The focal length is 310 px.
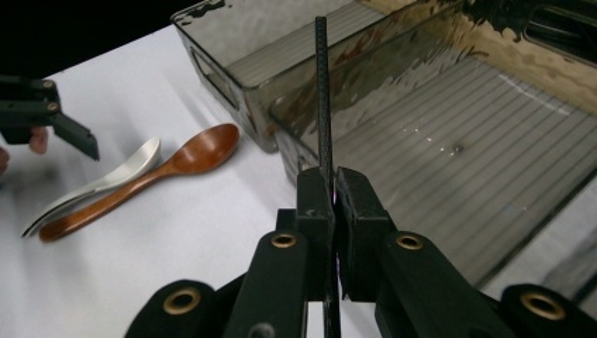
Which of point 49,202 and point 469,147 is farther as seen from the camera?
point 49,202

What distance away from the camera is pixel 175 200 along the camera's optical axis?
0.262 meters

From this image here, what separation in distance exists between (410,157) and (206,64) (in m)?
0.192

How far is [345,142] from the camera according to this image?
0.901 feet

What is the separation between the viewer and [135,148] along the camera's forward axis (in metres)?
0.306

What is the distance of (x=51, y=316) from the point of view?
21.7 cm

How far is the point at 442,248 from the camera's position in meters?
0.210

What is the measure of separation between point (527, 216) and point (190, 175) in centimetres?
26.8

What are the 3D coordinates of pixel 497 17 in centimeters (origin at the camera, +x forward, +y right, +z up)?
(29.3, 19.3, 14.6)

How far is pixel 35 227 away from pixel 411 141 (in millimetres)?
331

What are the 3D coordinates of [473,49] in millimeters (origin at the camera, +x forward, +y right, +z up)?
(324, 187, 127)

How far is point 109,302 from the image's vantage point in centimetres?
21.8

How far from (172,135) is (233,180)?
94mm

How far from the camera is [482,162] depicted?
0.805ft

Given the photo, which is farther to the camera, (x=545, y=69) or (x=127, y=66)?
(x=127, y=66)

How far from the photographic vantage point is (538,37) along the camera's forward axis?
27.6 centimetres

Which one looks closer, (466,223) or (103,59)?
(466,223)
